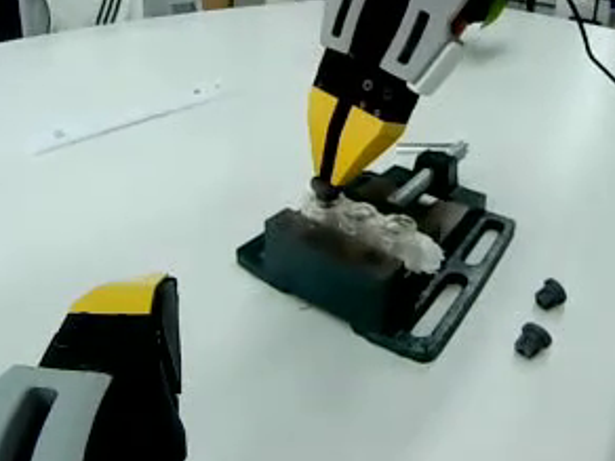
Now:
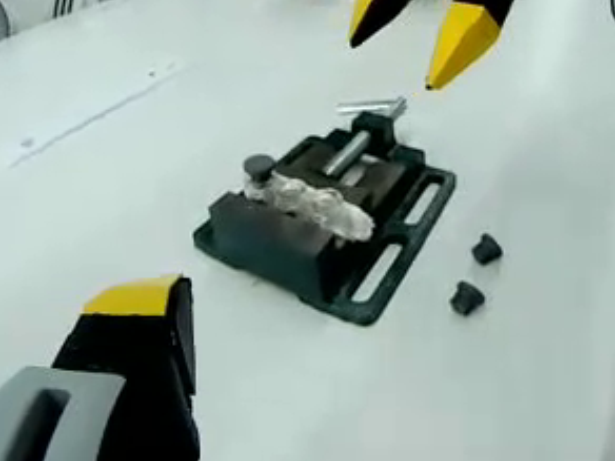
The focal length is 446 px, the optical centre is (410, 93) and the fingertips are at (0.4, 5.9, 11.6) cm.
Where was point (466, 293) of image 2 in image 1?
[533, 335]
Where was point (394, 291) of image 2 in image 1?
[455, 330]
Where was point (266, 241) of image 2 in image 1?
[323, 264]
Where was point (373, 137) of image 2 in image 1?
[436, 176]
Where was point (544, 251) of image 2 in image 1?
[605, 299]
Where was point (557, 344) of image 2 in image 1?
out of view
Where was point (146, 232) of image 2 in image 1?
[181, 241]
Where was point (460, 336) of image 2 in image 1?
[524, 379]
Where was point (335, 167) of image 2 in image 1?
[399, 199]
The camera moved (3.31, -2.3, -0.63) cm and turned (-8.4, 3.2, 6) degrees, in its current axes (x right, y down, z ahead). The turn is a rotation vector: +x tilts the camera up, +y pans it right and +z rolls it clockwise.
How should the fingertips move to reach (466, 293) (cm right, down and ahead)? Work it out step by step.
In image 1: (533, 335)
Lens distortion: too large to triangulate
Depth by eye ~ 23.0 cm
Right of the camera ~ 3.1 cm
Down from the camera ~ 11.2 cm
Offset = (right, down, depth) - fingertips = (3.1, 11.2, 23.0) - (0.4, 5.9, 11.6) = (2.7, 5.3, 11.4) cm
Would the fingertips close on that exact spot? no
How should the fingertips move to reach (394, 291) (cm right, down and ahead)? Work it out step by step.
In image 1: (455, 330)
Lens distortion: too large to triangulate
Depth by eye ~ 24.6 cm
Right of the camera ~ -0.9 cm
Down from the camera ~ 11.7 cm
Offset = (right, down, depth) - fingertips = (-0.9, 11.7, 24.6) - (0.4, 5.9, 11.6) = (-1.3, 5.8, 13.0) cm
Would the fingertips close on that exact spot? no
